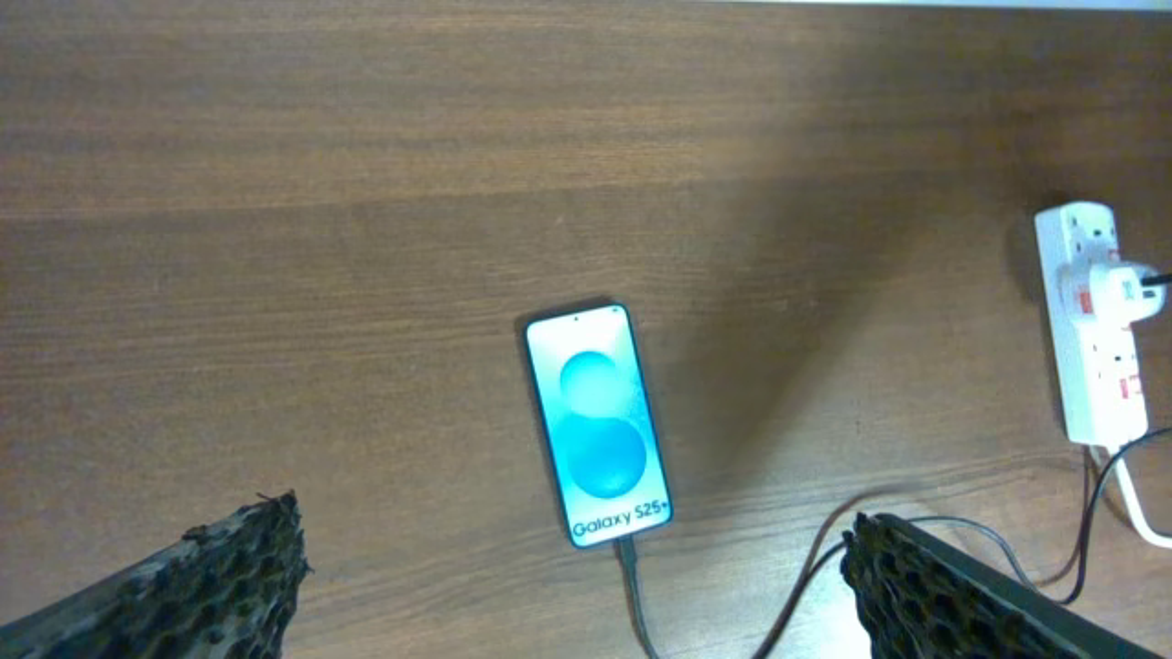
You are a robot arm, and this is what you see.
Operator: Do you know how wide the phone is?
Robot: 0.075 m
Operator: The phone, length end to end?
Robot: 0.158 m
